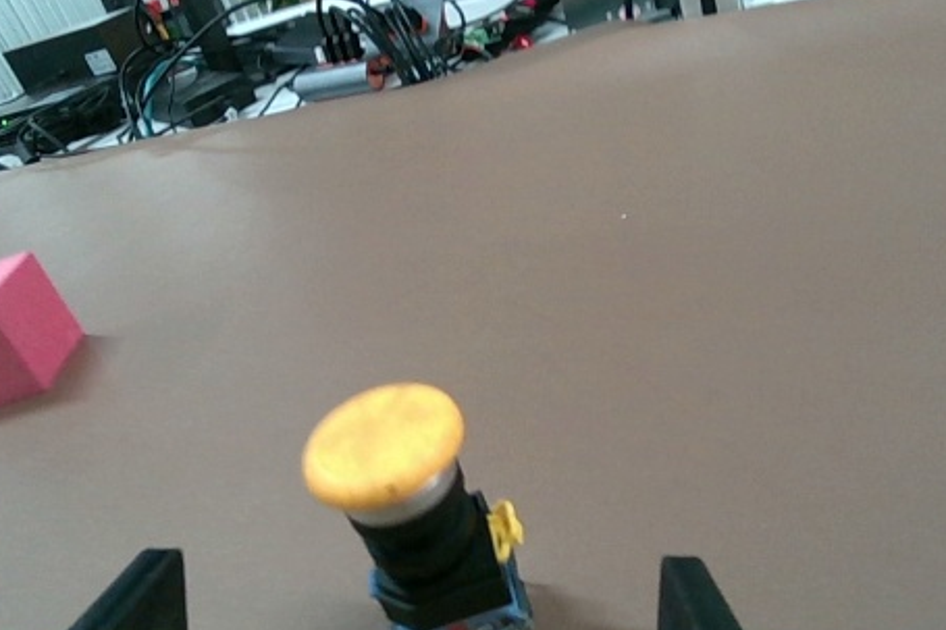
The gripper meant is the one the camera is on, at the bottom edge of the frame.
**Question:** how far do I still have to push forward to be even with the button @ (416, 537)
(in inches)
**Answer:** ~0.7 in

